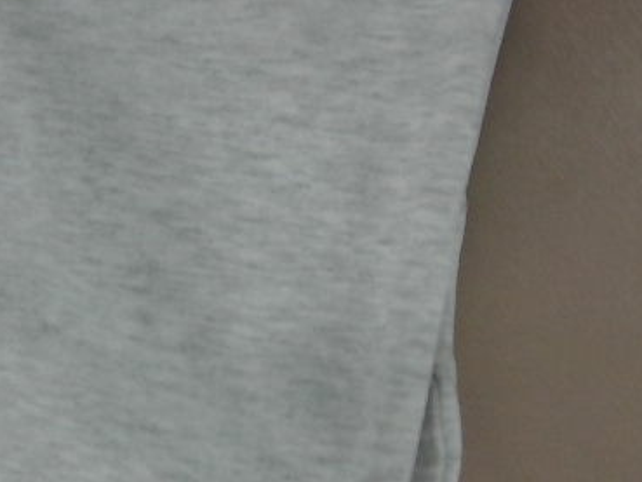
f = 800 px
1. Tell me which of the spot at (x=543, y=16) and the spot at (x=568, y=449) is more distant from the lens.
spot at (x=568, y=449)
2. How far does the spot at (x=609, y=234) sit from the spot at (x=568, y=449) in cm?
6.8
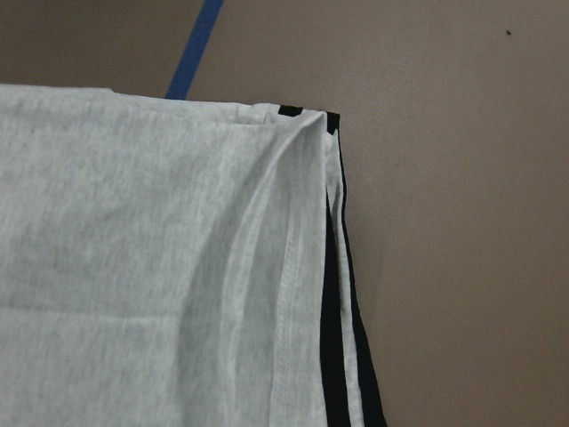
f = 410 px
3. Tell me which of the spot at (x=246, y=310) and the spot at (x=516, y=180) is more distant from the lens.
spot at (x=516, y=180)
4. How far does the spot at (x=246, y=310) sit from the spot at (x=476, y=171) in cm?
16.2
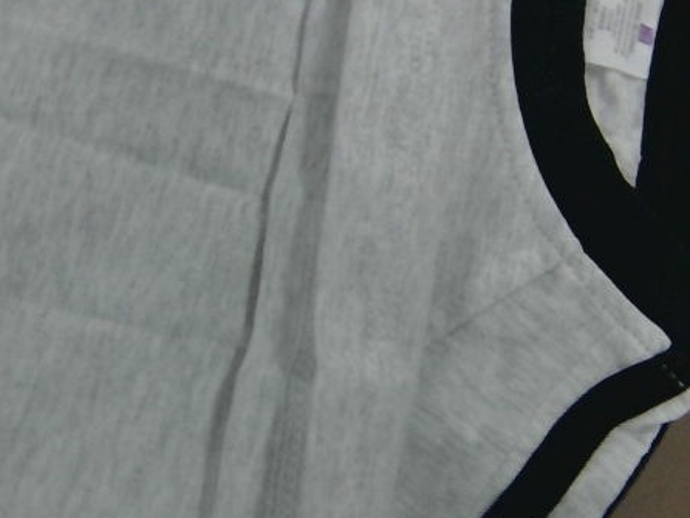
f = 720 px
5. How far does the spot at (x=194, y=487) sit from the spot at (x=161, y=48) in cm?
10.9
